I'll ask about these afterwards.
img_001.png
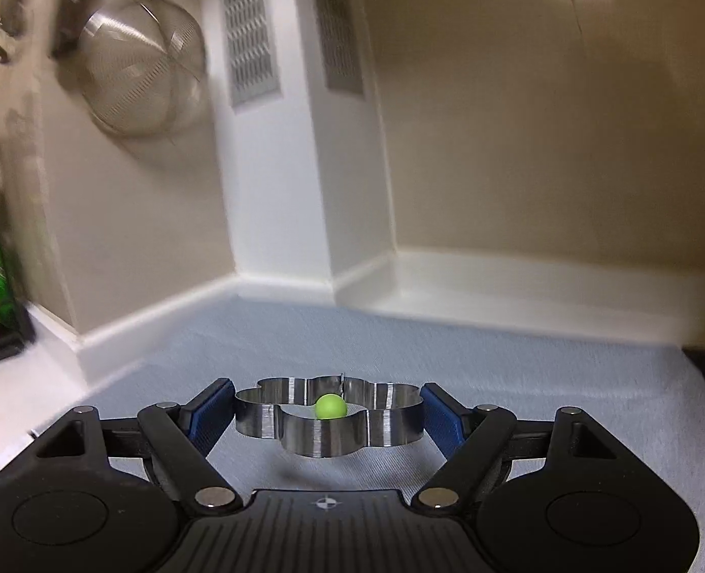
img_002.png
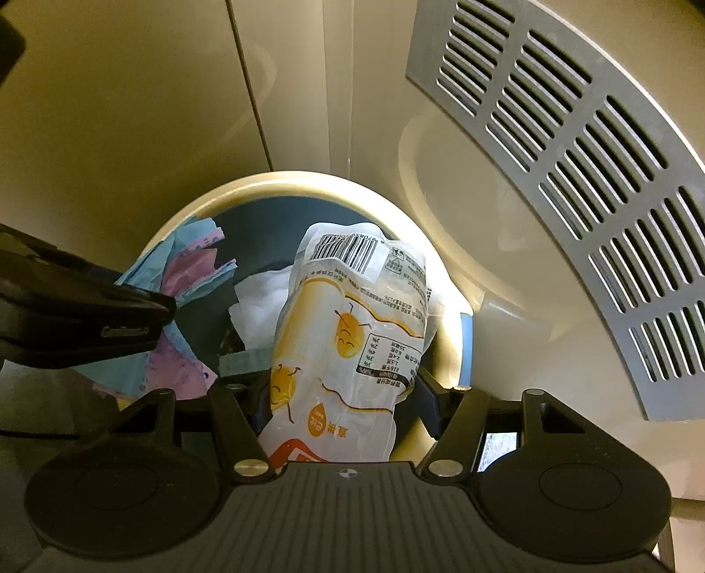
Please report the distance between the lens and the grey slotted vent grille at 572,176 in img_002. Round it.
0.09 metres.
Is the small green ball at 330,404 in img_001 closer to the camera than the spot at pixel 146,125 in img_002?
Yep.
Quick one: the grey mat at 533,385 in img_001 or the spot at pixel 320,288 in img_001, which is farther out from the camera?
The spot at pixel 320,288 in img_001.
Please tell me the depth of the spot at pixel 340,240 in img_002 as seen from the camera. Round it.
0.13 metres.
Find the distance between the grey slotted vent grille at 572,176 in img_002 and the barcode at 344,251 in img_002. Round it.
0.09 metres.
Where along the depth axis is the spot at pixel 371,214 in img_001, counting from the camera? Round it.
0.43 metres.
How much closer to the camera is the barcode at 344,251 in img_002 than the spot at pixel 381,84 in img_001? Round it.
0.29 metres.
